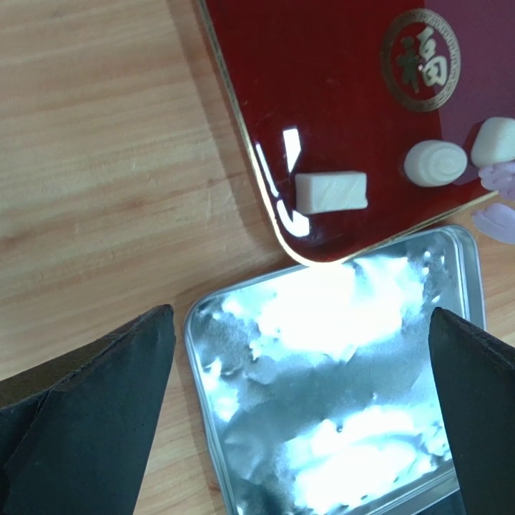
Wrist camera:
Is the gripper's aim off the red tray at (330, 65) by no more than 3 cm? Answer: yes
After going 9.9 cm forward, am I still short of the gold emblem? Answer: yes
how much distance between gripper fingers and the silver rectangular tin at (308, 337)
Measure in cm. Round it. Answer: approx. 12 cm
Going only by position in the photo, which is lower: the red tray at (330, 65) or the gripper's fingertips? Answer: the gripper's fingertips
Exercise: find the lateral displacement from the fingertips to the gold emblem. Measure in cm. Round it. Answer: 7 cm right
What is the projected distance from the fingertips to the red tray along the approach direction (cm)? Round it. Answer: approx. 15 cm
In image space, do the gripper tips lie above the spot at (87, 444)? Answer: yes
